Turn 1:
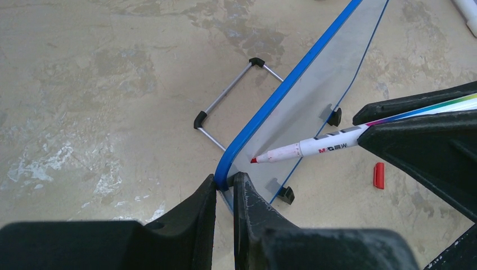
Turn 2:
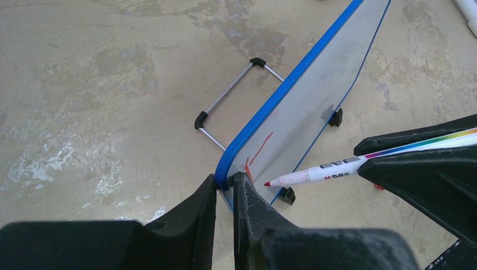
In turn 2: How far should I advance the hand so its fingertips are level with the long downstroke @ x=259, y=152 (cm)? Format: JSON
{"value_cm": 1.5}
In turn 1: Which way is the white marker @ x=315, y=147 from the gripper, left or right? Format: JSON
{"value": "right"}
